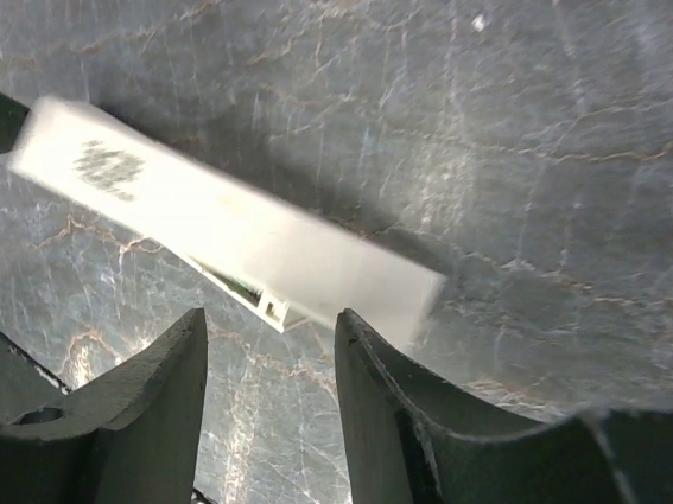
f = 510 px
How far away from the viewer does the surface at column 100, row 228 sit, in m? 0.255 m
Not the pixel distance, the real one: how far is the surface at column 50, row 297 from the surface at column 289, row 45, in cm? 22.2 cm
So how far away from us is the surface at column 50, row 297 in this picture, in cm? 29.6 cm
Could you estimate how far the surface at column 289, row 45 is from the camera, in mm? 177 mm
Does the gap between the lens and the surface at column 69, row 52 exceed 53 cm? no
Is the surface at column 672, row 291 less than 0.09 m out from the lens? no
